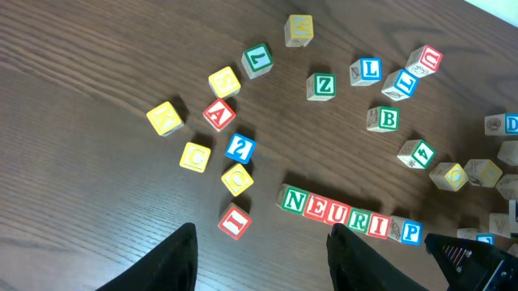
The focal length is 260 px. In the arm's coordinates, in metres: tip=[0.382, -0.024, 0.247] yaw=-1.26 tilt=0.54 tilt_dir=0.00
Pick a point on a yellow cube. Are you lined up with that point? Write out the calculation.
Yellow cube: at (236, 179)
Going straight down, the gripper lands at: (225, 184)
Error right in the picture ≈ 0.014 m
Error up in the picture ≈ 0.006 m
Picture right, in the arm's axes = (cos(yaw), sin(yaw)) = (cos(-1.26), sin(-1.26)) = (0.306, -0.952)
Picture up, in the arm's axes = (-sin(yaw), cos(yaw)) = (0.952, 0.306)
Move = error right * picture right + error up * picture up = 0.014 * (0.306, -0.952) + 0.006 * (0.952, 0.306) = (0.010, -0.011) m
Target = tip + move = (0.382, -0.024) + (0.010, -0.011) = (0.392, -0.035) m
Length of the move = sqrt(0.010^2 + (-0.011)^2) = 0.015 m
Lined up (within 0.02 m)? 0.015 < 0.02, so yes
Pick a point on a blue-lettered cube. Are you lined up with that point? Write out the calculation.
Blue-lettered cube: at (400, 86)
Going straight down, the gripper lands at: (225, 184)
Error right in the picture ≈ 0.234 m
Error up in the picture ≈ 0.134 m
Picture right, in the arm's axes = (cos(yaw), sin(yaw)) = (cos(-1.26), sin(-1.26)) = (0.306, -0.952)
Picture up, in the arm's axes = (-sin(yaw), cos(yaw)) = (0.952, 0.306)
Move = error right * picture right + error up * picture up = 0.234 * (0.306, -0.952) + 0.134 * (0.952, 0.306) = (0.199, -0.182) m
Target = tip + move = (0.382, -0.024) + (0.199, -0.182) = (0.581, -0.206) m
Length of the move = sqrt(0.199^2 + (-0.182)^2) = 0.270 m
Lined up (within 0.02 m)? 0.270 >= 0.02, so no
